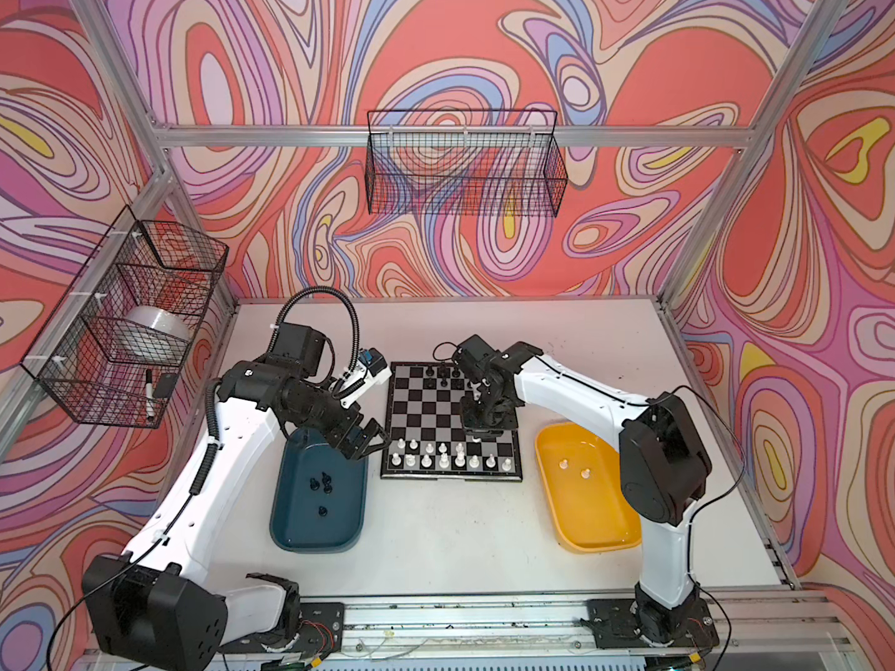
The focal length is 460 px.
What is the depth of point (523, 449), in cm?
96.3
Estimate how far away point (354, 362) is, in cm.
66.4
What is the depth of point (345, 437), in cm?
65.5
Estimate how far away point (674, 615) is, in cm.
63.5
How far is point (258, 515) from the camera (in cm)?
80.6
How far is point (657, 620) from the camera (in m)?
0.653
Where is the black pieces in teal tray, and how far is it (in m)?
(327, 484), 0.892 m
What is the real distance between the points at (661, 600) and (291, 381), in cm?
58.7
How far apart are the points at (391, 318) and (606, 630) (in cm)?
85.0
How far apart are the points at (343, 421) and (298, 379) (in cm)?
13.1
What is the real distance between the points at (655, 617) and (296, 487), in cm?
64.2
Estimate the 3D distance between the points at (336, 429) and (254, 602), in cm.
23.4
